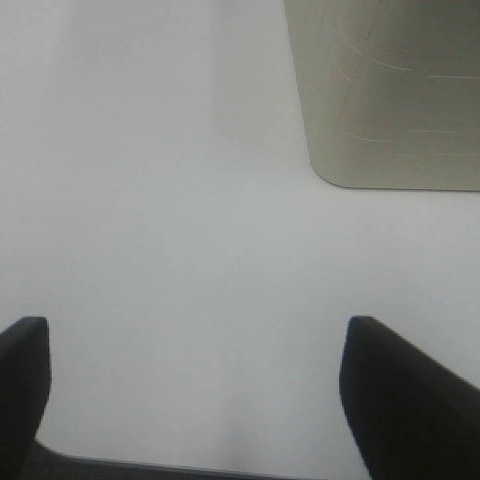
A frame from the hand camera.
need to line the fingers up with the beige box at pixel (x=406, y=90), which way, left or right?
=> right
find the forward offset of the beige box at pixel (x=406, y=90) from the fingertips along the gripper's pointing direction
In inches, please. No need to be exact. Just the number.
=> 9
